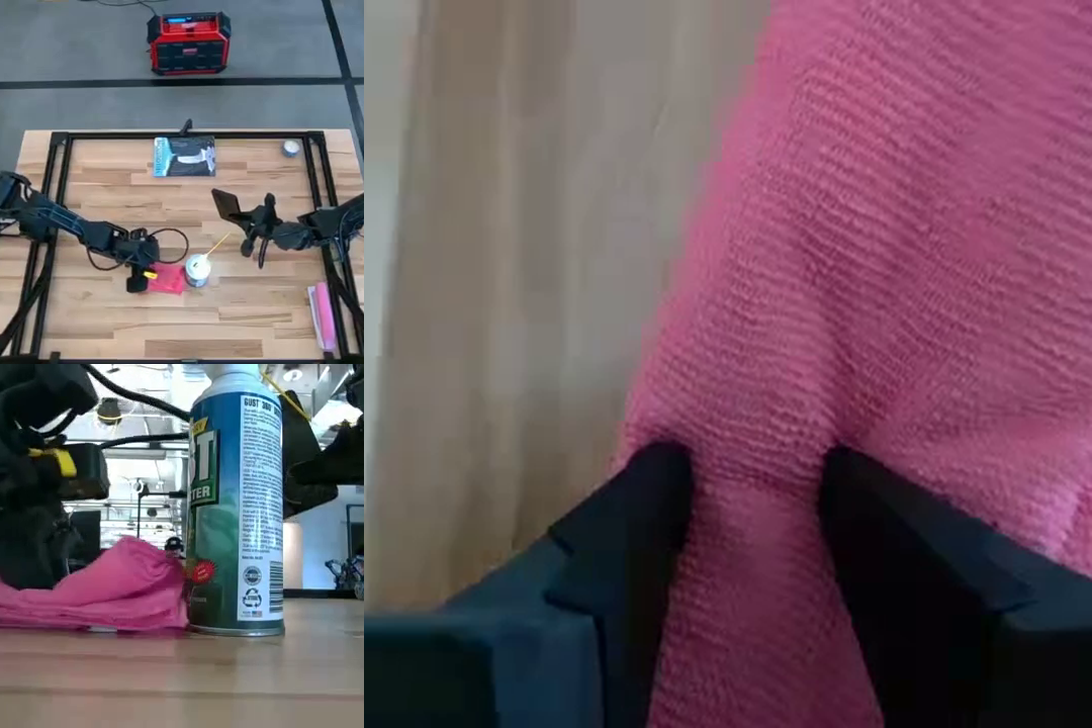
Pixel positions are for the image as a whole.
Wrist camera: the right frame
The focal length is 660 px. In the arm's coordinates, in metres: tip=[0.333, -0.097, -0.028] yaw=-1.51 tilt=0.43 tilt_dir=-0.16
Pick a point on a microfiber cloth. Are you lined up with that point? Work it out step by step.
Microfiber cloth: pixel (953, 304)
Where the gripper would land: (755, 483)
Gap right in the image ≈ 0.025 m
Gap up in the image ≈ 0.027 m
Image right, in the arm's axes = (cos(yaw), sin(yaw)) = (cos(-1.51), sin(-1.51)) = (0.061, -0.998)
Image up, in the arm's axes = (-sin(yaw), cos(yaw)) = (0.998, 0.061)
Move = gap right × image right + gap up × image up = 0.025 × (0.061, -0.998) + 0.027 × (0.998, 0.061) = (0.028, -0.023) m
New position = tip + move = (0.333, -0.097) + (0.028, -0.023) = (0.361, -0.120) m
Length of the move = √(0.028² + (-0.023)²) = 0.036 m
Lined up (within 0.02 m)? 0.036 ≥ 0.02, so no
